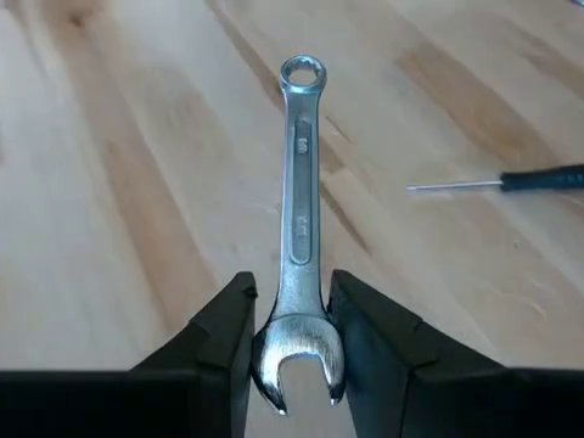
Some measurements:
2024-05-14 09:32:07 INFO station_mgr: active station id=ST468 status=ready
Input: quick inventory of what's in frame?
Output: wrench, small screwdriver-like tool, wooden surface, black gripper fingers
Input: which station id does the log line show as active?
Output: ST468
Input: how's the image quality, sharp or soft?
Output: It's a bit soft and low-res, but the main shapes are still clear.
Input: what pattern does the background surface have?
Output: It has pale wood grain with darker brown streaks running diagonally.
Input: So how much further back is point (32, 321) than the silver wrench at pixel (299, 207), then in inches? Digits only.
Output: 3.1
